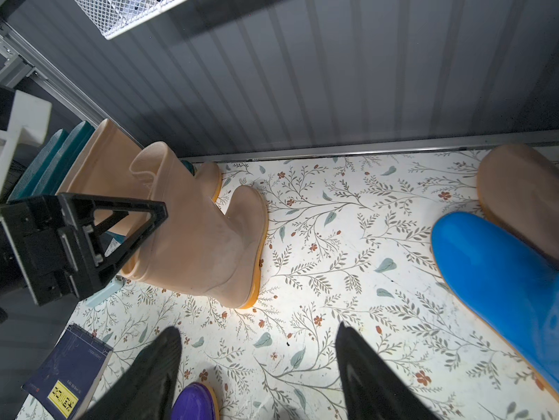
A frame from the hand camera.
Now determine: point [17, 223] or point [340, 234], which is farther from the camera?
point [340, 234]
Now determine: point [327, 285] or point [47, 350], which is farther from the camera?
point [47, 350]
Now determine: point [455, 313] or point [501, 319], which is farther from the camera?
point [455, 313]
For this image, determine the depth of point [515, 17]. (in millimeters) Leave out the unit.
299
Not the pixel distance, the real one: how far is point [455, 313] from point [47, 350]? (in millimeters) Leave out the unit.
918
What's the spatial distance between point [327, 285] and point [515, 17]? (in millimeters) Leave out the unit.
397
